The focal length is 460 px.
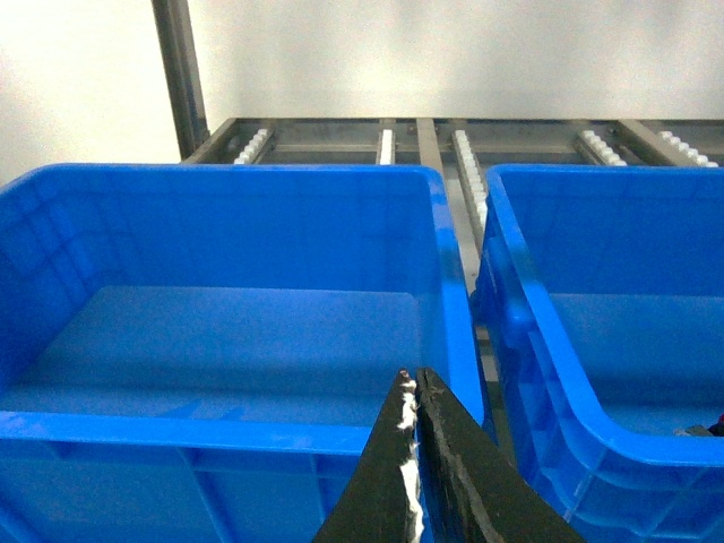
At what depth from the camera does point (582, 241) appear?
48.9cm

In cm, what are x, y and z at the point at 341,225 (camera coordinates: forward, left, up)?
(48.7, 3.4, 6.4)

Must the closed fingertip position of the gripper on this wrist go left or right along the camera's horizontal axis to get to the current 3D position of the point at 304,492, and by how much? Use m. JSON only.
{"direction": "left", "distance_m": 0.044}

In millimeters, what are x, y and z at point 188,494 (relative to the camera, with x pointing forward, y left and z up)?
(243, 98, -110)

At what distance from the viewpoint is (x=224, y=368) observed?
459mm

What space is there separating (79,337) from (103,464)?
1.045 ft

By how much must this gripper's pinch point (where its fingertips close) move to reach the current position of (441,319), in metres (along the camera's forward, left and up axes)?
(0.196, -0.035, 0.001)

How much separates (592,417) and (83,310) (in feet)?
1.737

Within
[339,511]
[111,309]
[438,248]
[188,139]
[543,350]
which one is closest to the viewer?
[339,511]

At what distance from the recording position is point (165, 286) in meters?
0.550

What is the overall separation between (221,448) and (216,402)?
0.242 m

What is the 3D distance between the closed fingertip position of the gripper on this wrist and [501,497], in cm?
3.7

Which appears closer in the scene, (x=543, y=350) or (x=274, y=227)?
(x=543, y=350)

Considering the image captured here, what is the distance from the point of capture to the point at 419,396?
0.315 feet

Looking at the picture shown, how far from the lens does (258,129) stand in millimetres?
1026

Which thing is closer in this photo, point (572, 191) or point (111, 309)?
point (572, 191)

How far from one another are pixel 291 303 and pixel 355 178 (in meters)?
0.164

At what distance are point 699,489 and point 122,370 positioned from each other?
1.544 feet

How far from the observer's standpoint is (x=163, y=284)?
1.799 ft

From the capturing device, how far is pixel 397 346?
1.551 feet

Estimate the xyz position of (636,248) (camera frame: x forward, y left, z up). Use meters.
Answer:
(0.494, -0.282, 0.041)

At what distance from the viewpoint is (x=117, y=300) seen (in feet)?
1.748

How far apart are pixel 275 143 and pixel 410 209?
671 mm

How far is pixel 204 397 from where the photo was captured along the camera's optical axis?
43.3cm

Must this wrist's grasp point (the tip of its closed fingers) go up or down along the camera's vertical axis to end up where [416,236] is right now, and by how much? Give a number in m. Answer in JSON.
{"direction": "up", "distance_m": 0.074}

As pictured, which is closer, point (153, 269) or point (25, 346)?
point (25, 346)

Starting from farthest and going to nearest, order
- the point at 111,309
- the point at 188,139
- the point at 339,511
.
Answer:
the point at 188,139 > the point at 111,309 > the point at 339,511
